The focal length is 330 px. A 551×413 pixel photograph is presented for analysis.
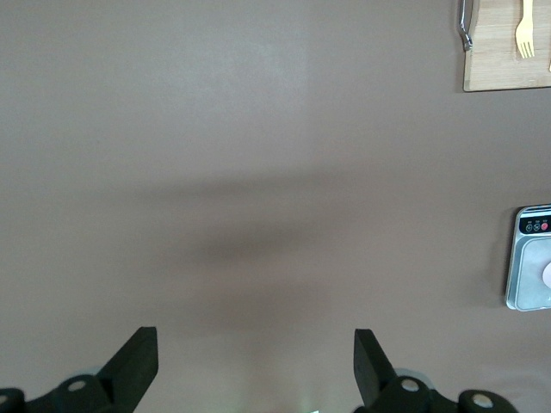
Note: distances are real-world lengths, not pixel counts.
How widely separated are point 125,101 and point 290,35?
0.257 meters

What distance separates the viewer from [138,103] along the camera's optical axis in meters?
0.482

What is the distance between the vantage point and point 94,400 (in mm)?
97

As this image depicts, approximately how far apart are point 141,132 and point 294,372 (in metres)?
0.507

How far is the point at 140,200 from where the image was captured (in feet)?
1.703

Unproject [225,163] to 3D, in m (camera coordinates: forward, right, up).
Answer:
(0.518, -0.081, 0.073)

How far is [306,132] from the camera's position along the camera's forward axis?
0.518 metres

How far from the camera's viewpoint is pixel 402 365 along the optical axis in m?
0.655

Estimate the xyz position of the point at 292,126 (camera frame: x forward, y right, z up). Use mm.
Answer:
(513, 22, 130)

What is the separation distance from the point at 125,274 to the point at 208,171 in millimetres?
221

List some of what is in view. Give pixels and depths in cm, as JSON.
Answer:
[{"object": "scale", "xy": [533, 268], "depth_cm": 59.1}]

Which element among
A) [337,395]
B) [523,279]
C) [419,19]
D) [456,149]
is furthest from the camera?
[337,395]

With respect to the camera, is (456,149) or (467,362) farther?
(467,362)

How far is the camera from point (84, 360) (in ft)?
1.906

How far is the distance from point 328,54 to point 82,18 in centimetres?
34.3

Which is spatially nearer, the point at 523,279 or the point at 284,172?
the point at 284,172

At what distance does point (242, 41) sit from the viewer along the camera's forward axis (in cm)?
47.5

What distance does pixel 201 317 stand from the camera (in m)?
0.582
